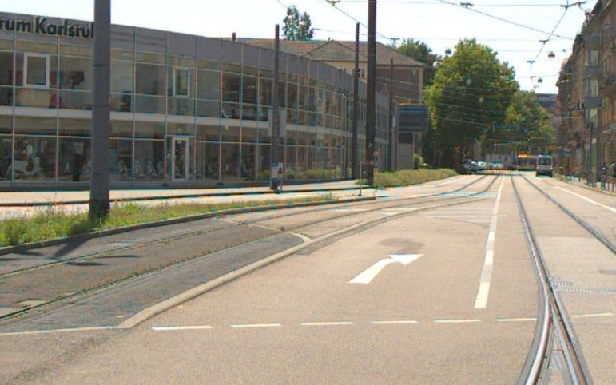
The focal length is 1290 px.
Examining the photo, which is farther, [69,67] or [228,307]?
[69,67]

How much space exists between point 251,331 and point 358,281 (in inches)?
193

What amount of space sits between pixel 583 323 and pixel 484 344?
79.5 inches

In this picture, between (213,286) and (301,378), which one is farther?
(213,286)

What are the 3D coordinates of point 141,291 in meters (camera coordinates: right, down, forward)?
(-1.88, 1.07, 14.70)

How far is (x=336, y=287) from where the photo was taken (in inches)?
604

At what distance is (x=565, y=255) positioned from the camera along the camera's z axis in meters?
22.7

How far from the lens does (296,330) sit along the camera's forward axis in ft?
38.0

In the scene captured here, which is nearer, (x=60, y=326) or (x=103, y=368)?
(x=103, y=368)

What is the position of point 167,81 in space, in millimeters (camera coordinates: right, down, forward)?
(-6783, -5101, 62535)

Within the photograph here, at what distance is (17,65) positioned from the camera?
56156 mm

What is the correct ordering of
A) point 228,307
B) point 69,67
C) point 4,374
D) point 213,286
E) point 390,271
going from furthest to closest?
point 69,67
point 390,271
point 213,286
point 228,307
point 4,374

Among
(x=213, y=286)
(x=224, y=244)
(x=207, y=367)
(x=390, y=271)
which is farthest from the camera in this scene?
(x=224, y=244)

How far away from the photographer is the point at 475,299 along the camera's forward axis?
48.7ft

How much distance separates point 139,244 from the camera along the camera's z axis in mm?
22542

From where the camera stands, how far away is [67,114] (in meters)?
57.9

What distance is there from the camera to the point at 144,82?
2641 inches

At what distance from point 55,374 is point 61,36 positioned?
164ft

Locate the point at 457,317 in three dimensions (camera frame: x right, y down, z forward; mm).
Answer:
(1520, 1215, 13122)

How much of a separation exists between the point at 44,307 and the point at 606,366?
19.5 feet

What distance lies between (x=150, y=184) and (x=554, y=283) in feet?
151

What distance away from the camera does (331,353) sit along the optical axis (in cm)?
1032

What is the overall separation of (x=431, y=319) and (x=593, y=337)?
1.70 m
